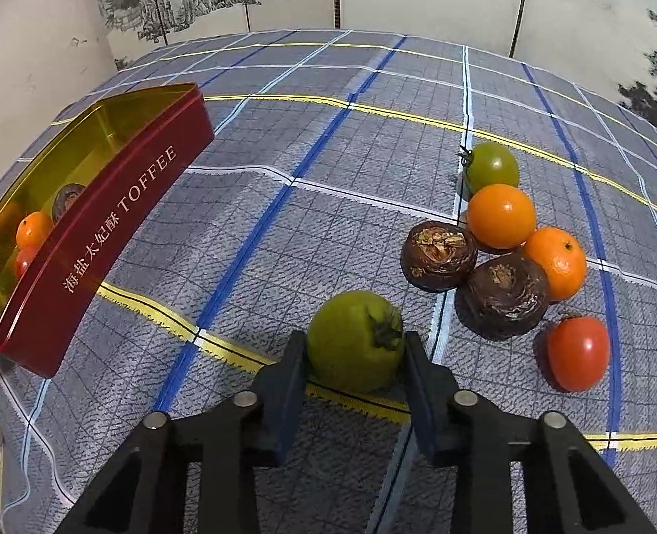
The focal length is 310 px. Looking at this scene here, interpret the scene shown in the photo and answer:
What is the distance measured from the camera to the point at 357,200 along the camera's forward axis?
17.8cm

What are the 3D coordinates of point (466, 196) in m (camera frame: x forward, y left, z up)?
(0.175, -0.086, 0.044)

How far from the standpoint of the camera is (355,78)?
286 millimetres

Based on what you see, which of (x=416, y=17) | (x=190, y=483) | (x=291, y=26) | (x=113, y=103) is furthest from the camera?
(x=291, y=26)

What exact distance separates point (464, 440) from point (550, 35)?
0.910 meters

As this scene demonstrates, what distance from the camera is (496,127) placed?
0.734ft

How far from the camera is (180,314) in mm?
134

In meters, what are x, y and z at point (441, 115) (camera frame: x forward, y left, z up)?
(0.234, -0.097, 0.134)

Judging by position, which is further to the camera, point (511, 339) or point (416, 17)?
point (416, 17)

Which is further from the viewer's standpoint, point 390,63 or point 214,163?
point 390,63

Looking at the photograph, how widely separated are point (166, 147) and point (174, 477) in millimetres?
201

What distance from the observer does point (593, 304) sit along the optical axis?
0.125 m

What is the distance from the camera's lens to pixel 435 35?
24.54 inches

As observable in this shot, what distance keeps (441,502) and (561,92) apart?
19.86 inches

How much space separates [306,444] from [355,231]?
109 millimetres

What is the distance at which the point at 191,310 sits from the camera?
13.8 centimetres

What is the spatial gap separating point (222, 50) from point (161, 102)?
315mm

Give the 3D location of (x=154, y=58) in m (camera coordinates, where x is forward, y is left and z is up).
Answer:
(0.503, 0.414, 0.473)

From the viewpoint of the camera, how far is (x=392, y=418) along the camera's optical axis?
0.360ft

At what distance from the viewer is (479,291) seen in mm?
115

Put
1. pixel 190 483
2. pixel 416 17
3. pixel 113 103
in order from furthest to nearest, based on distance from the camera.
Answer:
pixel 416 17 > pixel 113 103 > pixel 190 483

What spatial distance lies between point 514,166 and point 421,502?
0.579 feet
